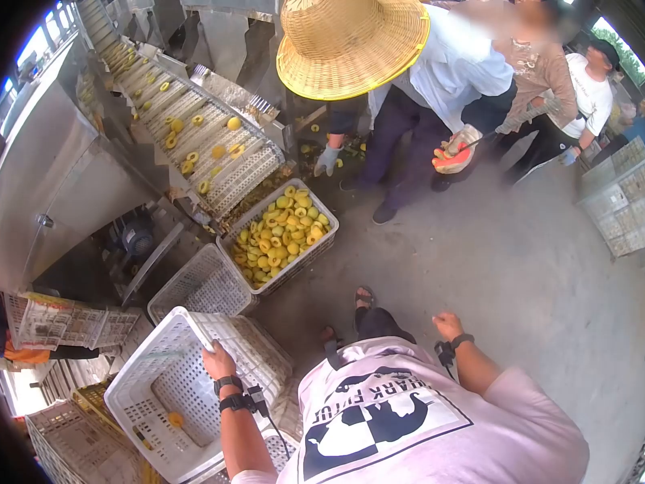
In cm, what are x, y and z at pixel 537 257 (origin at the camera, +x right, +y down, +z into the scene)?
(173.3, 11.8, 144.1)

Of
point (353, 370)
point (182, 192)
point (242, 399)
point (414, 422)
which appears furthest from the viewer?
point (182, 192)

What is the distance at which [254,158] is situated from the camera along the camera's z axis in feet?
3.309

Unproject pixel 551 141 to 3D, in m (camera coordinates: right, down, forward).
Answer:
(1.471, -0.689, 0.992)

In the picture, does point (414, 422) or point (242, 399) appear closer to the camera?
point (414, 422)

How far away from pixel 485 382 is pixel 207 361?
23.01 inches

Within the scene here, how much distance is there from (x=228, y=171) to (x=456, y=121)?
883 millimetres

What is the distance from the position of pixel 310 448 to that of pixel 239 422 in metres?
0.209

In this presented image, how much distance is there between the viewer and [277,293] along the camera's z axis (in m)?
1.418

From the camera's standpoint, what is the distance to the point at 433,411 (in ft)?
0.645

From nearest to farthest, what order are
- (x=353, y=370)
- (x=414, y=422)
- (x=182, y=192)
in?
(x=414, y=422)
(x=353, y=370)
(x=182, y=192)

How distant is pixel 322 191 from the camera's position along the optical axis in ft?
5.093

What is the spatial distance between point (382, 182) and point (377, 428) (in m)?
1.458

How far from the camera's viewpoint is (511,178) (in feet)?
4.663

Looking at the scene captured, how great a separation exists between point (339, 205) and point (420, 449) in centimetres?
145.2

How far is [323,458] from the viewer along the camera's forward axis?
0.603 ft

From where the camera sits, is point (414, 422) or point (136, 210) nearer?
point (414, 422)

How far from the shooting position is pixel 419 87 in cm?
53.3

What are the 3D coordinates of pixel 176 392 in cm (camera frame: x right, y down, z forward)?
(-59.0, 56.9, 70.7)

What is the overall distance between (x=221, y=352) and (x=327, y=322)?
38.26 inches

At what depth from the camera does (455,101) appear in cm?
57.7

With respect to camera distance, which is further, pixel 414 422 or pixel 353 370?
pixel 353 370

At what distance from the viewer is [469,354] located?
423 millimetres
